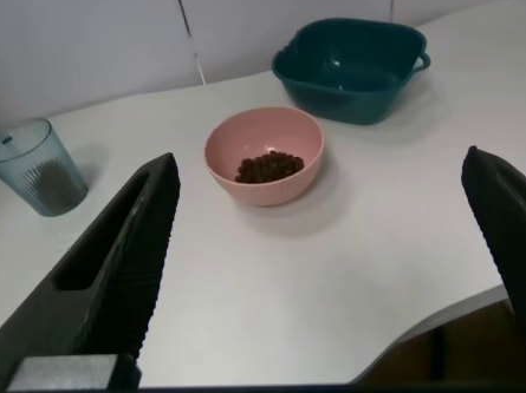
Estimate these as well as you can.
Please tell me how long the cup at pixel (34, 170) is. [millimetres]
130 mm
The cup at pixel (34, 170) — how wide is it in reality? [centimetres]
7.8 cm
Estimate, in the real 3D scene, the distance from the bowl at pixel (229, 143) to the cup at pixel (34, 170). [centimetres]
23.2 cm
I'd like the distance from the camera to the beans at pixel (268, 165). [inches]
19.2 in
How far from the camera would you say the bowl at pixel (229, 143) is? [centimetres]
50.1 cm
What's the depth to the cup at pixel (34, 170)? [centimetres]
44.8 cm
